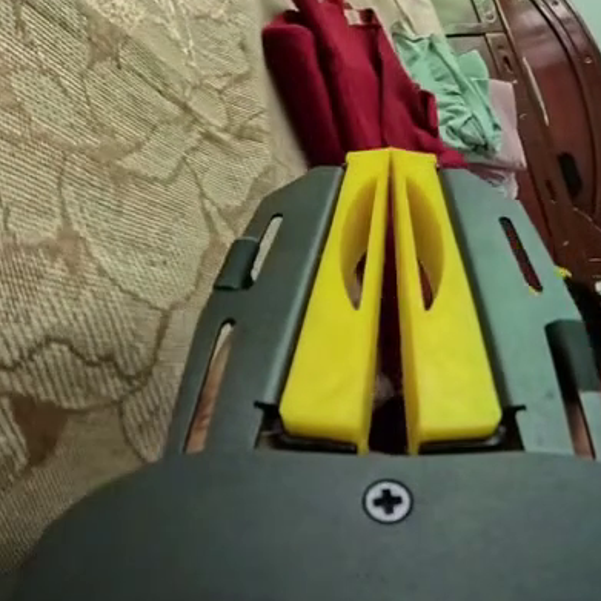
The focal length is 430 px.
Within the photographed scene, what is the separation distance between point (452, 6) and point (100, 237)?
5.438 feet

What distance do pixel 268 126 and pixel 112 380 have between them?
18.4cm

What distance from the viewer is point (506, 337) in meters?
0.07

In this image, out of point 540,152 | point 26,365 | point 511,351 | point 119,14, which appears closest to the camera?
point 511,351

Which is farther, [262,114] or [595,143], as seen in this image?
[595,143]

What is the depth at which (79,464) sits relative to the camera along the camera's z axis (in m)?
0.14

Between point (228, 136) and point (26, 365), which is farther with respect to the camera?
point (228, 136)

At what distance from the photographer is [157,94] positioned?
18.8cm

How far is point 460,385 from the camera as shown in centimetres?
7.2

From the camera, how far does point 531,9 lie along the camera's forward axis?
128.6cm

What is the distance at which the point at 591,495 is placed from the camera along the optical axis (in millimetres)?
50

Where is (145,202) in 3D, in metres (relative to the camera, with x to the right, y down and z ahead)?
(-0.067, -0.038, 0.178)

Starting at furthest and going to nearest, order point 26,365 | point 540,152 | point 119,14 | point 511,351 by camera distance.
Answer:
point 540,152
point 119,14
point 26,365
point 511,351

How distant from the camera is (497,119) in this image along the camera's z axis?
2.708 ft

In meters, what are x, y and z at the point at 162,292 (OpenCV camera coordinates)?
(-0.057, -0.001, 0.181)

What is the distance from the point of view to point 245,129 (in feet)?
0.80

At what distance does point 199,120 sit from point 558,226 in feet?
4.24

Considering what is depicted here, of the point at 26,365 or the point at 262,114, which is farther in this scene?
the point at 262,114

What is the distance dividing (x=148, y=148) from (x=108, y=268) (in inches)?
2.34

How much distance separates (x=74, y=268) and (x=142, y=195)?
1.84 inches

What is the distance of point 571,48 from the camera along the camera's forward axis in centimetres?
122.7

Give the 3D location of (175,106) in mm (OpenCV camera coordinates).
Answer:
(-65, -91, 198)

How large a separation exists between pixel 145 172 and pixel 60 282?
0.211 ft
